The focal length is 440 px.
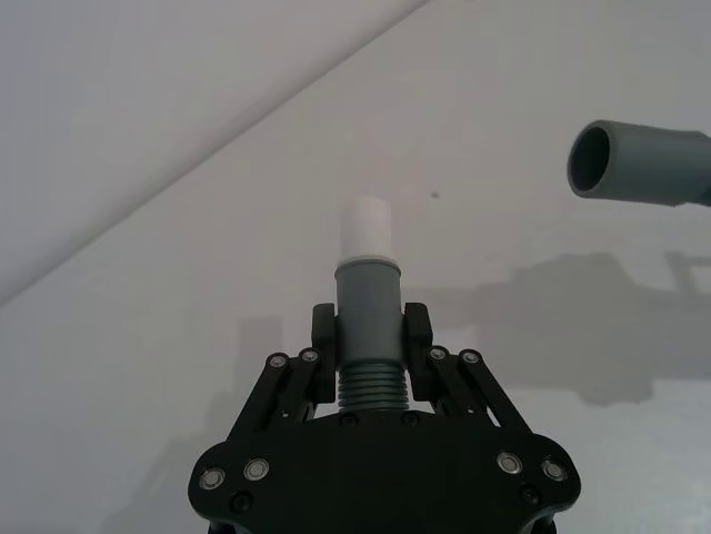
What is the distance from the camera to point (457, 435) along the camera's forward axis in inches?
4.42

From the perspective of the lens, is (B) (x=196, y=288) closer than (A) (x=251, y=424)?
No

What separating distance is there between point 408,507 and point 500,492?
0.021 meters

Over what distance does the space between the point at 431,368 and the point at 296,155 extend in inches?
8.21

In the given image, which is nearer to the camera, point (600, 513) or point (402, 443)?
point (402, 443)

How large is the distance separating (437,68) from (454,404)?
11.40 inches

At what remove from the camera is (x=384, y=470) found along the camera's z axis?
0.102m

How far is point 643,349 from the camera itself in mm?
224

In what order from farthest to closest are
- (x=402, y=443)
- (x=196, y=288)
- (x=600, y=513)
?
(x=196, y=288)
(x=600, y=513)
(x=402, y=443)

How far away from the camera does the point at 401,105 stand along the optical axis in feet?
1.045

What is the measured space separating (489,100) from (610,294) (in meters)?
0.167

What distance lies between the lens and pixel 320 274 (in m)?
0.275

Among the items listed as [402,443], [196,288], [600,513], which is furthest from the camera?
[196,288]

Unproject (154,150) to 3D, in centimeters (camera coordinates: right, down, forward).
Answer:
(-14.8, -8.8, 32.2)

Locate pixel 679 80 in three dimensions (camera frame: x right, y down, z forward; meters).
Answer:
(0.267, -0.154, 0.355)

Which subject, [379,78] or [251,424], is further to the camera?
[379,78]

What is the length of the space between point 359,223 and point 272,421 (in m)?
0.080

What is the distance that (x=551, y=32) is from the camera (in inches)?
14.83

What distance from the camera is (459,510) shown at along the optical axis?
0.308ft

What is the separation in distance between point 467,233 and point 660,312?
112mm

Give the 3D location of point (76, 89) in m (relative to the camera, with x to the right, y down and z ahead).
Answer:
(-0.181, -0.117, 0.281)

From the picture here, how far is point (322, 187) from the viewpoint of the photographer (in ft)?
0.961

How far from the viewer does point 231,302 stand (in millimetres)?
267
